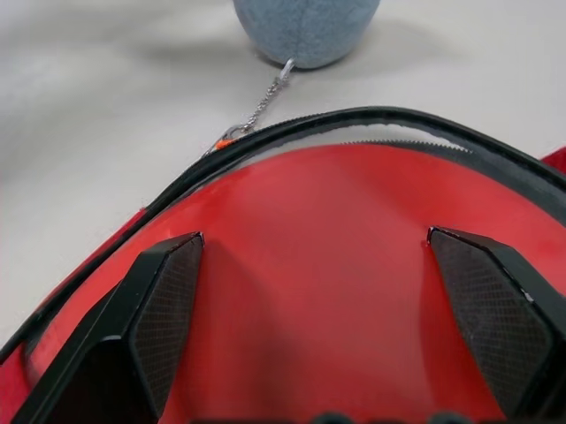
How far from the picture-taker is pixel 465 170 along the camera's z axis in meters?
0.115

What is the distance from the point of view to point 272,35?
0.164 meters

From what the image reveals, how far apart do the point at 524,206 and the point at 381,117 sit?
0.059m

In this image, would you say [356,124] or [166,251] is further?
[356,124]

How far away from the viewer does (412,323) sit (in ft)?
0.296

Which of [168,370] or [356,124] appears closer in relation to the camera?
[168,370]

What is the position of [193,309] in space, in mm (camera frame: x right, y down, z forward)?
(-23, 26, 94)

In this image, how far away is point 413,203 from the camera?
0.109 m

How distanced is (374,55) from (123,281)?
0.539ft

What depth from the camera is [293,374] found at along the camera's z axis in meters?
0.083

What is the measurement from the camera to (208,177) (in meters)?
0.132

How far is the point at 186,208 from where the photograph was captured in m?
0.112

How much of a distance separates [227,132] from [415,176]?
3.19 inches

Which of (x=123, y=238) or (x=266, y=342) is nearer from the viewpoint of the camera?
(x=266, y=342)

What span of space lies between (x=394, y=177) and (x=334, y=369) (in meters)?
0.063

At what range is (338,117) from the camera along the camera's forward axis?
0.138 meters

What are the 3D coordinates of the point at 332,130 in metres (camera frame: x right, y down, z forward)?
(0.022, -0.032, 0.139)

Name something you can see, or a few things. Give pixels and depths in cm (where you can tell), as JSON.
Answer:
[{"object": "thin chain", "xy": [261, 105]}, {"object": "paddle", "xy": [337, 257], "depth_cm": 10.1}]
